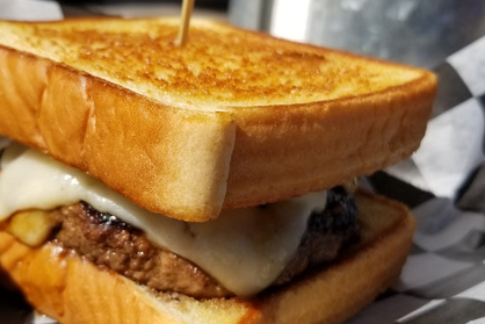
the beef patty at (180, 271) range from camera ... 12 inches
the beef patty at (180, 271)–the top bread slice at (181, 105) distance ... 2 inches
